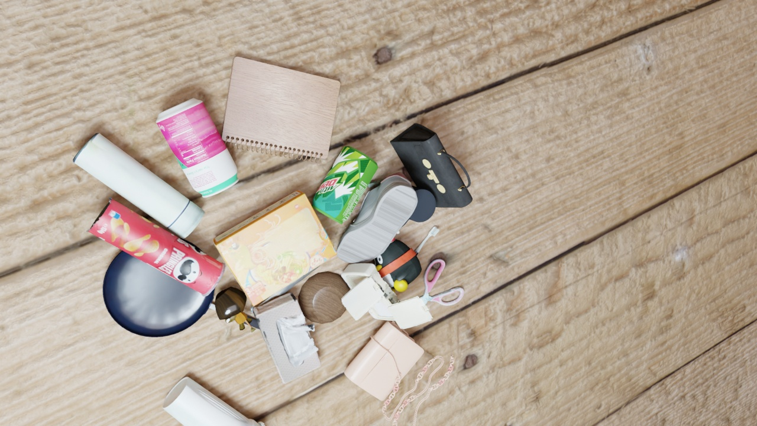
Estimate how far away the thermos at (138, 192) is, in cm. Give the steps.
Edges: (83, 145), (196, 226)
True size across the view: about 24.9 cm
Apparent size = sqrt((196 - 83)^2 + (226 - 145)^2) = 139 px
Focal length: about 540 px
Depth = focal length * true size / apparent size = 540 * 24.9 / 139 = 96.7 cm
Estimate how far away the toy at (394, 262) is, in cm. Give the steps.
Edges: (414, 249), (384, 280)
True size across the view: about 9.3 cm
Apparent size = sqrt((414 - 384)^2 + (280 - 249)^2) = 43 px
Depth = focal length * true size / apparent size = 540 * 9.3 / 43 = 116.8 cm
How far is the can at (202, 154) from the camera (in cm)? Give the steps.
Edges: (176, 105), (221, 191)
True size across the view: about 17.7 cm
Apparent size = sqrt((221 - 176)^2 + (191 - 105)^2) = 97 px
Depth = focal length * true size / apparent size = 540 * 17.7 / 97 = 98.5 cm
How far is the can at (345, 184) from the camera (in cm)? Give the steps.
Edges: (363, 153), (326, 216)
True size across the view: about 14.9 cm
Apparent size = sqrt((363 - 326)^2 + (216 - 153)^2) = 73 px
Depth = focal length * true size / apparent size = 540 * 14.9 / 73 = 110.2 cm
